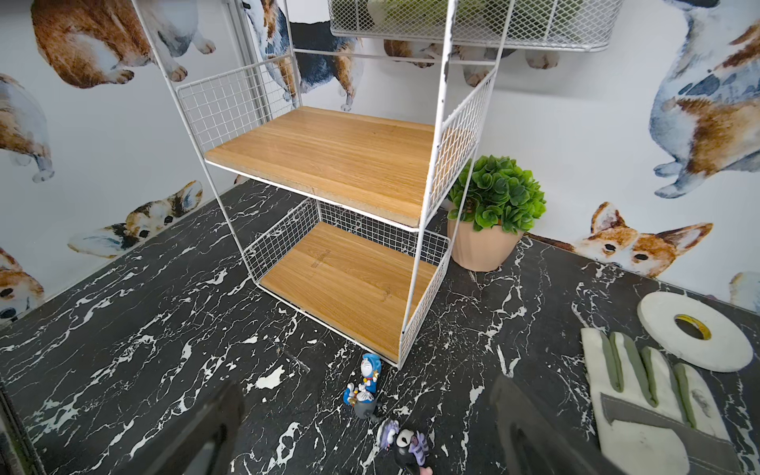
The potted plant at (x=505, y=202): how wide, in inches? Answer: I'd say 4.1 inches.
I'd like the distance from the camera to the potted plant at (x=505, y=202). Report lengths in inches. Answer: The depth is 15.1 inches.
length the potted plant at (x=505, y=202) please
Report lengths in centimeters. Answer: Looks like 17.9 centimeters.
